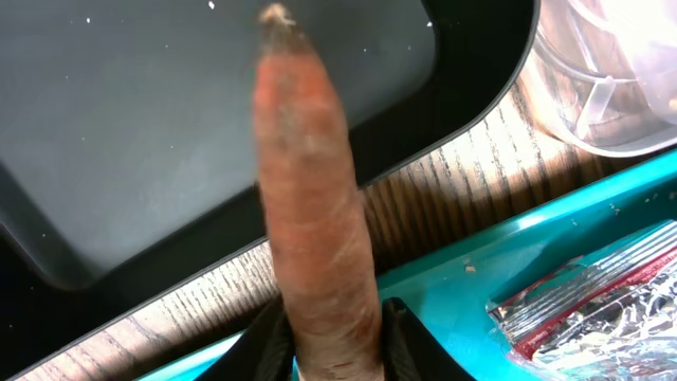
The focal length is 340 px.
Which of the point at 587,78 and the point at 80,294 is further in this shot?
the point at 80,294

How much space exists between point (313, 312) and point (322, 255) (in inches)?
0.53

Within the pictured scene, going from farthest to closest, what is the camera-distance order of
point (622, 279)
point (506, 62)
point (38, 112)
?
point (38, 112), point (622, 279), point (506, 62)

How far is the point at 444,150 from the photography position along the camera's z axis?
0.110m

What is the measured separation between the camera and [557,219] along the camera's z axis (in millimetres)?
111

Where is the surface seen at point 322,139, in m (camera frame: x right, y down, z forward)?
(-0.004, -0.012, 0.077)

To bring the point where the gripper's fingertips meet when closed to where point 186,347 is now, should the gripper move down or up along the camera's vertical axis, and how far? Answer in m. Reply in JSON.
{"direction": "down", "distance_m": 0.029}

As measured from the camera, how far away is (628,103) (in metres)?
0.100

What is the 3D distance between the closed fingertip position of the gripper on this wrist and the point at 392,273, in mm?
25

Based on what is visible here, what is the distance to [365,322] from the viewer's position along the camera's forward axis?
0.080 meters

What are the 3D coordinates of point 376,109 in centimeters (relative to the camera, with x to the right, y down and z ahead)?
(1.1, -2.6, 10.7)

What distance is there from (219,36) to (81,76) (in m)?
0.049

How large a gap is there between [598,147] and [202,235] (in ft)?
0.419

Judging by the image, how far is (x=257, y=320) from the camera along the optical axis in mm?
76

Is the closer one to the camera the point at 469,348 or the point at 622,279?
the point at 622,279

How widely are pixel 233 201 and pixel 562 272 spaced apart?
109 millimetres

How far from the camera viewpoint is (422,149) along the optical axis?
7.5 cm

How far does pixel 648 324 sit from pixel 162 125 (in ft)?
0.513

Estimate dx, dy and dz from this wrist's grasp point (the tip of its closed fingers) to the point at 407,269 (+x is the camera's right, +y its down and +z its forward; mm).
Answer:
(23, -9, 15)

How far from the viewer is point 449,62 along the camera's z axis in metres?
0.098

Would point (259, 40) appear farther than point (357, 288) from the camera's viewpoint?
Yes

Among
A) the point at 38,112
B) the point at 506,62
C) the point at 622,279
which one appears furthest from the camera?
the point at 38,112

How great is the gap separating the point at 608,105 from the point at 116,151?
0.158 meters

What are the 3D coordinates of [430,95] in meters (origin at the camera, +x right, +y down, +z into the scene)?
(0.026, -0.028, 0.099)

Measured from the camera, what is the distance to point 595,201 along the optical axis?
0.099 metres

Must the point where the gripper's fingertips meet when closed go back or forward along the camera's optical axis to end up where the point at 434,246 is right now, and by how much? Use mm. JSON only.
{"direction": "forward", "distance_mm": 23}

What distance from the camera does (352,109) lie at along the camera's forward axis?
108 millimetres
